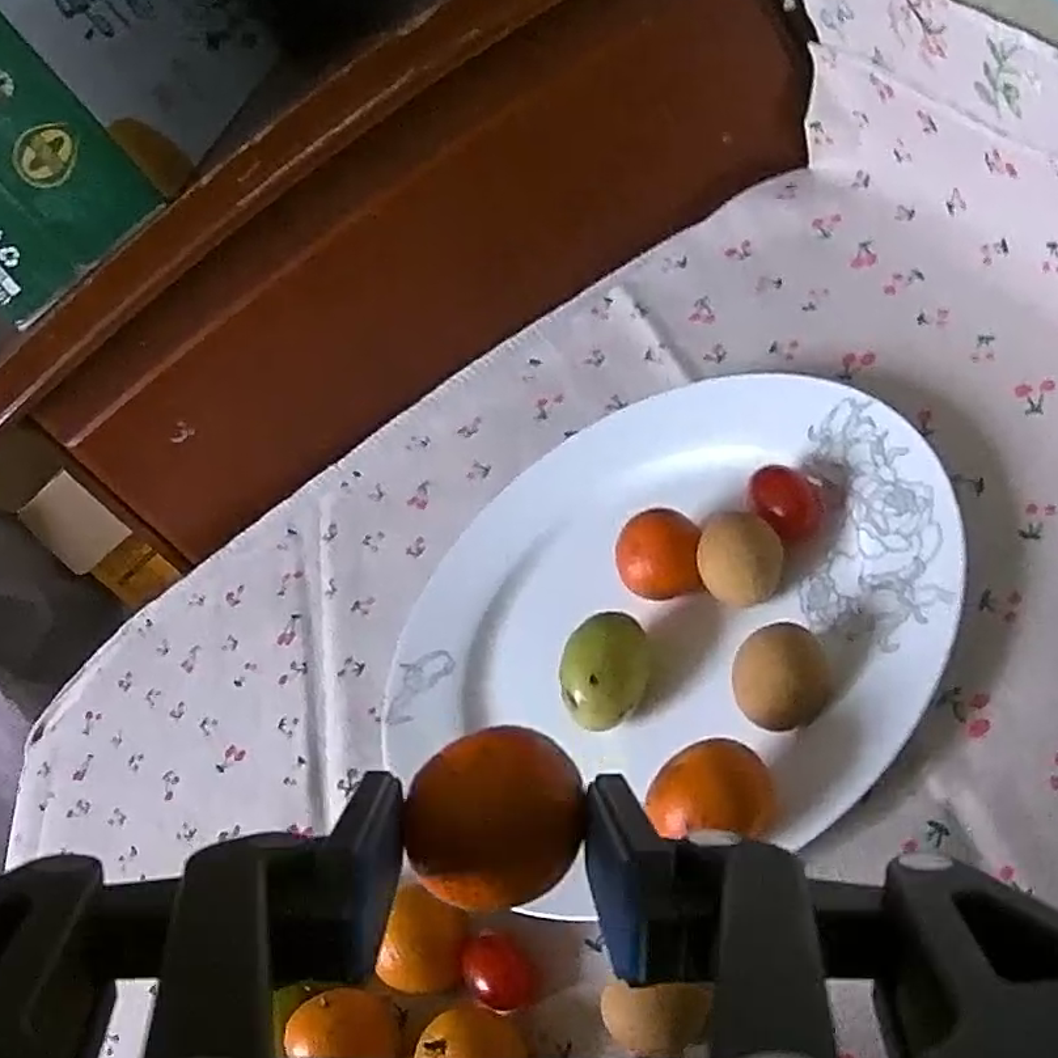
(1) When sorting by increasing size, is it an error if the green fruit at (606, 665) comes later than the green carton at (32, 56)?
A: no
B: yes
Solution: B
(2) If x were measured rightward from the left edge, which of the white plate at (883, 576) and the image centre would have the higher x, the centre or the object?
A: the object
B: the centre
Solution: A
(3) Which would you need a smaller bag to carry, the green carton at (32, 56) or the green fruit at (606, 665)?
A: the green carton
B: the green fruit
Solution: B
